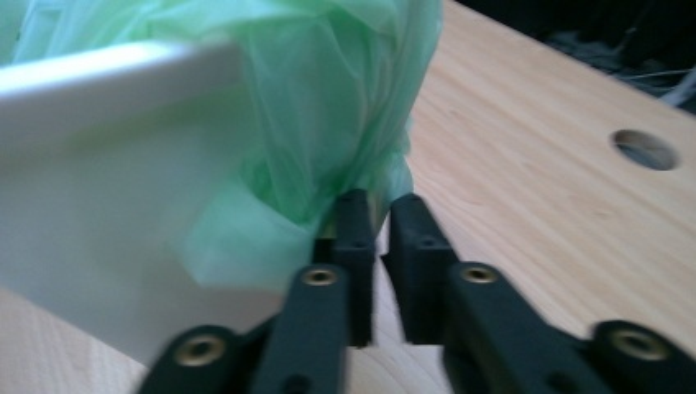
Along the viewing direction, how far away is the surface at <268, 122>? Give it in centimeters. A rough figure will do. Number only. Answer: 8
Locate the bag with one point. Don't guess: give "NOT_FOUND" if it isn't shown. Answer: <329, 105>
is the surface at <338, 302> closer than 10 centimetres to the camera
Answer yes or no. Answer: Yes.
